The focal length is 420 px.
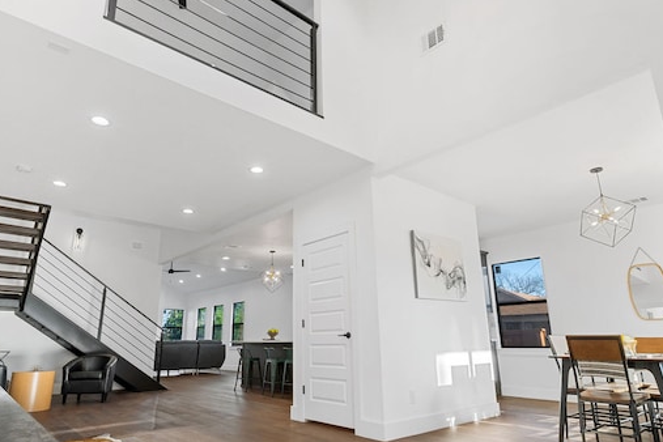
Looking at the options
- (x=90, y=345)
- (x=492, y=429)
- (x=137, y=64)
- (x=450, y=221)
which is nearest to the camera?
(x=137, y=64)

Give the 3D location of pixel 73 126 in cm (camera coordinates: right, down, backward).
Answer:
(-236, -87, -369)

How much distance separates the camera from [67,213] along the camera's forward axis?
7564 mm

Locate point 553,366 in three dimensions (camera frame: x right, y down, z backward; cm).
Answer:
(348, 230, -674)

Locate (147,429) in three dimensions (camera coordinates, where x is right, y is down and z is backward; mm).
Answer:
(-1889, 2135, -4089)

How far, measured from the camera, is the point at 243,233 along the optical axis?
678 centimetres

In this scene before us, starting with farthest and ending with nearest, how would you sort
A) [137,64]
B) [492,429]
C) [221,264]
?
[221,264], [492,429], [137,64]

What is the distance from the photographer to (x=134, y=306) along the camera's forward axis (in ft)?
26.2

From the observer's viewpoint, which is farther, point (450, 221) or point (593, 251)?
point (593, 251)

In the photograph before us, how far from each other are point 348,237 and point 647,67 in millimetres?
2836

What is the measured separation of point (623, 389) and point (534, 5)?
347 cm

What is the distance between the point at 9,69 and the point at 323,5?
318cm

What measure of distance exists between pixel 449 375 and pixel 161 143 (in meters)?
4.02

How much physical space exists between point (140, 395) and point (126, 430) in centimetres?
311

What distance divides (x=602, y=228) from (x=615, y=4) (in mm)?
4359

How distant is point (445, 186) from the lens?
5242 millimetres

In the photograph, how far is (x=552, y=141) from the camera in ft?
13.7

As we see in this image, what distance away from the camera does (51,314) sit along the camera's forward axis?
19.7 feet

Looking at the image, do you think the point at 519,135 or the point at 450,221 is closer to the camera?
the point at 519,135

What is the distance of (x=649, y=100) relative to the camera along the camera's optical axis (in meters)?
3.51

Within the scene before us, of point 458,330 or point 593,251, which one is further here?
point 593,251

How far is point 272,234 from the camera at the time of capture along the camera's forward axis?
6.96 m

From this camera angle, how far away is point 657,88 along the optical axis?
2786 mm
